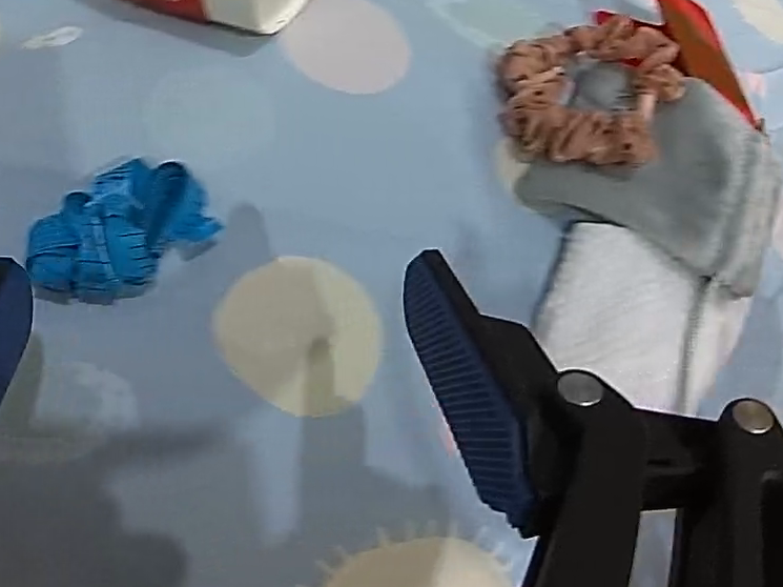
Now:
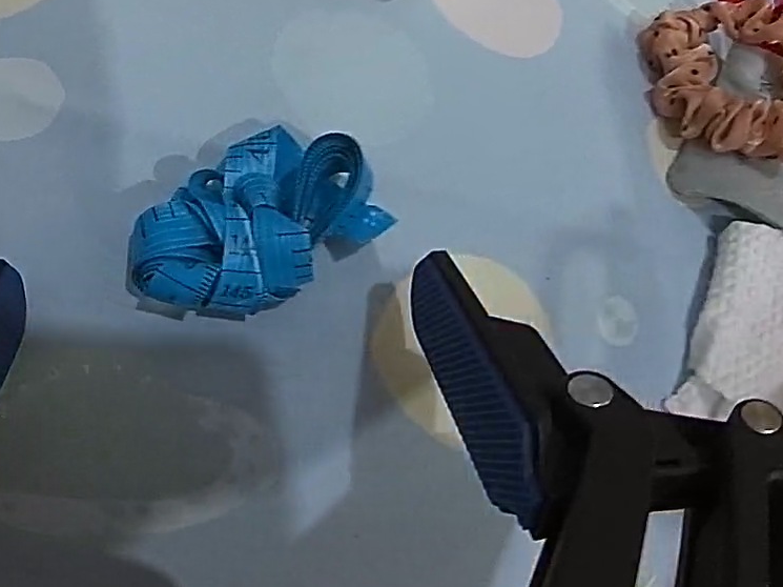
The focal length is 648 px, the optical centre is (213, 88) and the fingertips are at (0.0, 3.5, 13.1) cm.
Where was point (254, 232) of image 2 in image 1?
[104, 234]
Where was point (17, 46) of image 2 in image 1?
out of view
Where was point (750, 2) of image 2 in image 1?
[613, 22]
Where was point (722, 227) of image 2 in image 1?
[569, 228]
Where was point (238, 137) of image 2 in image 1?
[107, 169]
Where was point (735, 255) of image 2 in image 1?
[574, 252]
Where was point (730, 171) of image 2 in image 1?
[574, 178]
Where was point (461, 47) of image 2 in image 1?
[307, 89]
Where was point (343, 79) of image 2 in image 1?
[202, 121]
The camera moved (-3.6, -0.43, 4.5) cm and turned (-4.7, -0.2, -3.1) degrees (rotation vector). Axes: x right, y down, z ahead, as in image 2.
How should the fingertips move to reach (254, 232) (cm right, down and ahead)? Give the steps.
Same point in image 1: (104, 234)
Lens distortion: small
Corrected for the turn = (104, 234) rotated by (4.7, 0.2, 3.1) degrees = (102, 173)
Shift in x = 102 - 254 = -152 px
Pixels from centre = 102 - 213 = -111 px
Depth = (focal length × move right - pixels from centre × move ahead) / shift = (648 × (-3.6) - (-111) × 4.5) / (-152) = (-2332.8 - (-499.5)) / (-152) = -1833.3 / (-152) = 12.1 cm
Right of the camera = (x - centre x) × depth / focal length = (254 - 213) × 12.1 / 648 = 0.8 cm
Down from the camera = (y - centre y) × depth / focal length = (232 - 88) × 12.1 / 648 = 2.7 cm
From the fingertips = (right, down, depth) - fingertips = (0.8, 2.7, 12.1) - (0.0, 3.5, 13.1) = (0.8, -0.8, -1.0) cm
If I closed now, would that point be between the fingertips? maybe
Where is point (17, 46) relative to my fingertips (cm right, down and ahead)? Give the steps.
Same point in image 1: out of view, so can't triangulate
Estimated depth ≈ 15.6 cm
Right of the camera ≈ -4.9 cm
Down from the camera ≈ -1.0 cm
From the fingertips = (right, down, depth) - fingertips = (-4.9, -1.0, 15.6) - (0.0, 3.5, 13.1) = (-4.9, -4.5, 2.5) cm
If I closed now, would that point be between the fingertips? no
